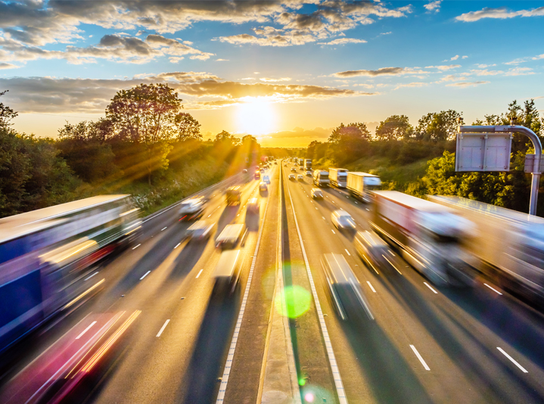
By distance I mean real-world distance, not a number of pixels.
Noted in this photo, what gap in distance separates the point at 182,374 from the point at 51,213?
35.9 ft

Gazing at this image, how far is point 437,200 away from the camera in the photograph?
2491 cm

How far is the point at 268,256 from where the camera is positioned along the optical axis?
21562 mm

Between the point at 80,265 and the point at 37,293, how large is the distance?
16.8 feet

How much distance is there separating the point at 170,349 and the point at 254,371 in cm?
319

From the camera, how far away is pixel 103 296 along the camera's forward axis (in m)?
15.6

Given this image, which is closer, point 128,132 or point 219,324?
point 219,324

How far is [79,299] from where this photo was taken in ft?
50.3

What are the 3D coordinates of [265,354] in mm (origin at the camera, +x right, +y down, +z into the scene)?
(-198, 4991, 10680)

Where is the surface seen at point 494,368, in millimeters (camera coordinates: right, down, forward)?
(6877, 5135, 10086)

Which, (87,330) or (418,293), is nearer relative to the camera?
(87,330)

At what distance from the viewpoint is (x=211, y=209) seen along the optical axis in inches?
1575

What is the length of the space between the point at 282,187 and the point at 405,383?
183ft

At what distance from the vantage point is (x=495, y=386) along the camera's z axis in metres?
9.28

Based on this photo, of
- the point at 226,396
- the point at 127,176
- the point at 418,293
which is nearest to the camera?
the point at 226,396

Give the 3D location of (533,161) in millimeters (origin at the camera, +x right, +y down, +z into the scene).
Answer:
(14415, -2235, 18016)

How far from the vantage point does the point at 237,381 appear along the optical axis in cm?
954

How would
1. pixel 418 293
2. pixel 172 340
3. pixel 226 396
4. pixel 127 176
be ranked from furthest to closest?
pixel 127 176 > pixel 418 293 > pixel 172 340 > pixel 226 396

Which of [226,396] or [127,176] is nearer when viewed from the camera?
[226,396]

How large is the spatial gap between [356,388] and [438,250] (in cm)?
974

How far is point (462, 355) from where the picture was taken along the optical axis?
10.7 metres

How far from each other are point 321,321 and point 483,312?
6919 millimetres

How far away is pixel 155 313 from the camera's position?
1391 cm
